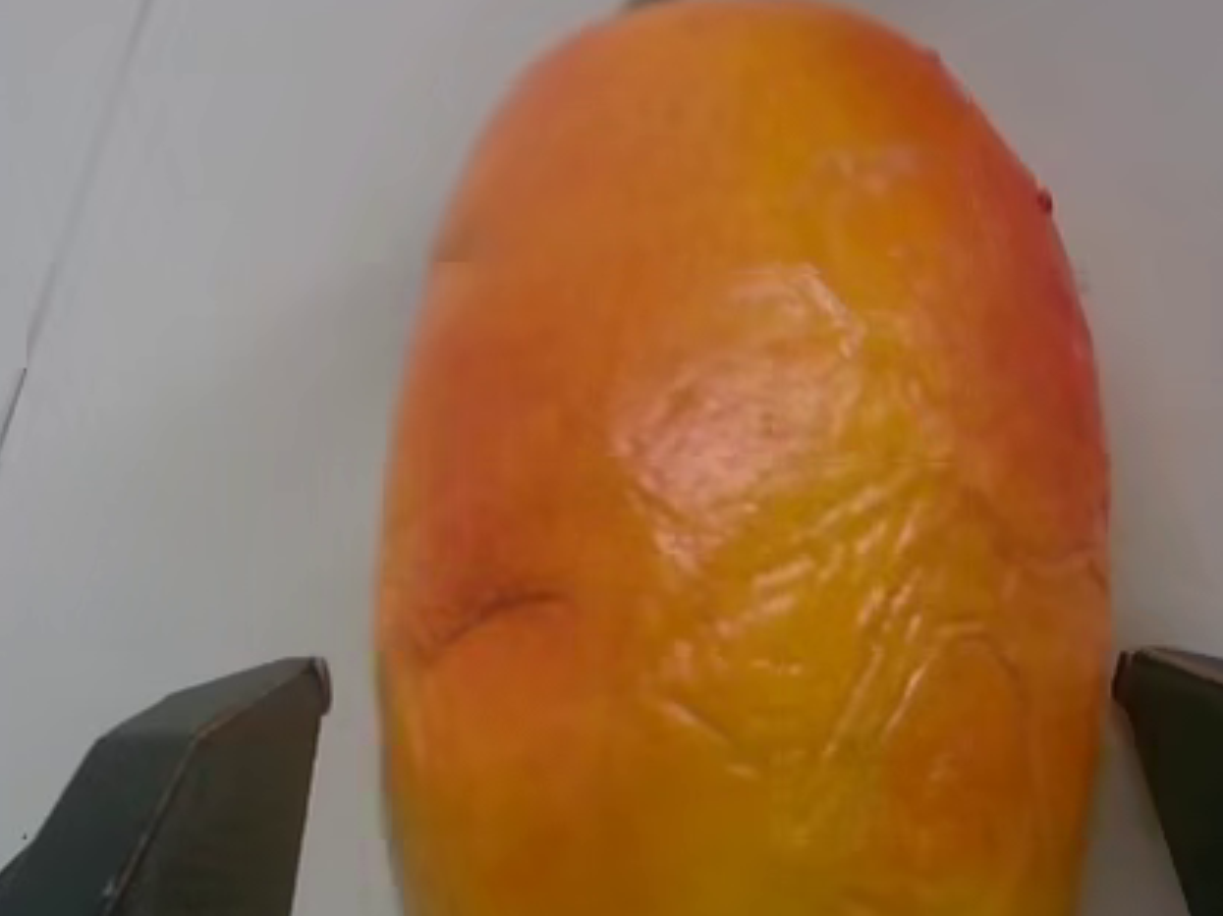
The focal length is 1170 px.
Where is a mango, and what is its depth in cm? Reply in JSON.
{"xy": [755, 631], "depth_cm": 6.9}
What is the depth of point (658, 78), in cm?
8.3
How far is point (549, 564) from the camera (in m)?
0.08
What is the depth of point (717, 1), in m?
0.09
